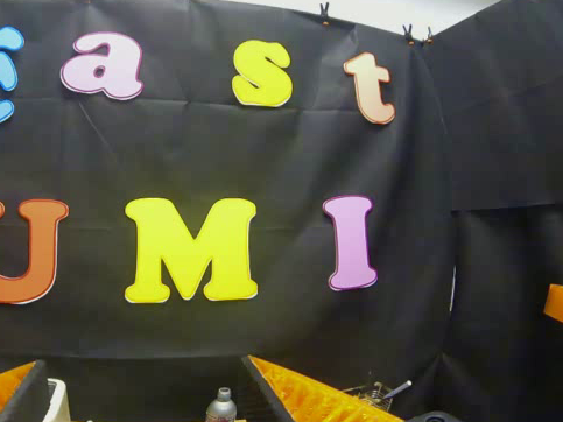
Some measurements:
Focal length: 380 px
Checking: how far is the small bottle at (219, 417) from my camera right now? 0.612 m or so.
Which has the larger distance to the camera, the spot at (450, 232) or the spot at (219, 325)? That would be the spot at (450, 232).
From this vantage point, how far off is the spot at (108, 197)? That's 0.805 m.
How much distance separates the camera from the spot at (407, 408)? It's 0.965 m away.
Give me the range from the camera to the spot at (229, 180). Roughly 0.948 m from the viewpoint.
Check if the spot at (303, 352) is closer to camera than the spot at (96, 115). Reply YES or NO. NO
